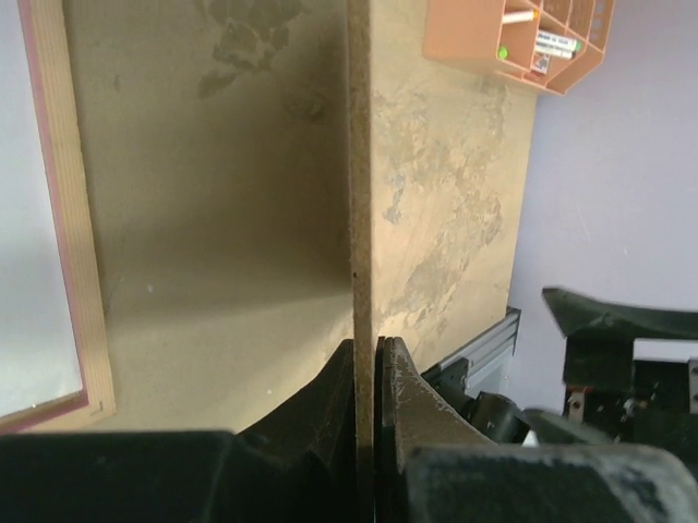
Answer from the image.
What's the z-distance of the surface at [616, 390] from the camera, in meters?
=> approximately 0.321 m
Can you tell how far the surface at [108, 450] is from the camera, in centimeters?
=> approximately 3.4 cm
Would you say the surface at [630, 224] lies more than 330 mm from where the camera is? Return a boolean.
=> true
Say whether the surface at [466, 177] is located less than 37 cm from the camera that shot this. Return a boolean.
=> false
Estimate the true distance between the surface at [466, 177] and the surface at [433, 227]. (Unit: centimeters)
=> approximately 9.0 cm
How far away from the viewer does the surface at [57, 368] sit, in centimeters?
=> approximately 31.6 cm
